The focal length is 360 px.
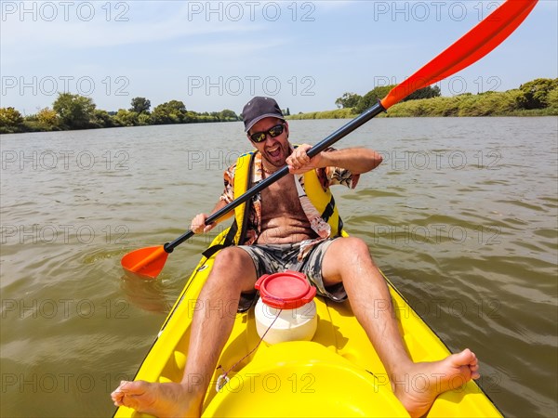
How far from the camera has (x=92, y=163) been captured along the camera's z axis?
11.3 meters

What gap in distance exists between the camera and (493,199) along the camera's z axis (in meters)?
5.52

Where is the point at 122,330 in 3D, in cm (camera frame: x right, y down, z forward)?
(-126, 98, 289)

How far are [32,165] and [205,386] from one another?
12300 mm

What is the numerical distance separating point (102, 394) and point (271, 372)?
1.51 meters

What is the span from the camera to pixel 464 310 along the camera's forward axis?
9.52 ft

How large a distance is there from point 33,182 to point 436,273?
29.4 feet

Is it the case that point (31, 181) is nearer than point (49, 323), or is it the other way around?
point (49, 323)

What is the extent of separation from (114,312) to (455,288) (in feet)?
9.92

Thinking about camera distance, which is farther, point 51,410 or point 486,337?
point 486,337

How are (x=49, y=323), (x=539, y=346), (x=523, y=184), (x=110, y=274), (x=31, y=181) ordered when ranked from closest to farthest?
(x=539, y=346) < (x=49, y=323) < (x=110, y=274) < (x=523, y=184) < (x=31, y=181)

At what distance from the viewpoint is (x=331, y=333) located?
1831mm

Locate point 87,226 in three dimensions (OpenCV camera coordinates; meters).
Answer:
(-2.80, 0.25, 5.26)

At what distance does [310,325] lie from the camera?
1686 millimetres

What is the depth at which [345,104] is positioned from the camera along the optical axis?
57.1m

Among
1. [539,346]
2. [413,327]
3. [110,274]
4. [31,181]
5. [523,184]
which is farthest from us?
[31,181]

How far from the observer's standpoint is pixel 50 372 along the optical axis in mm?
2428

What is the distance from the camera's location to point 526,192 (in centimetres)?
577

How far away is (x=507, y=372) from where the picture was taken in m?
2.24

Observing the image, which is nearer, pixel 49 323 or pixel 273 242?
pixel 273 242

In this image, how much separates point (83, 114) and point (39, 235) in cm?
3563

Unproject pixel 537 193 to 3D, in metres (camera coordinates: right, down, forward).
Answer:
(4.09, -0.24, 5.68)

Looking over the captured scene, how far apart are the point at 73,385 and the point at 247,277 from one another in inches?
56.3
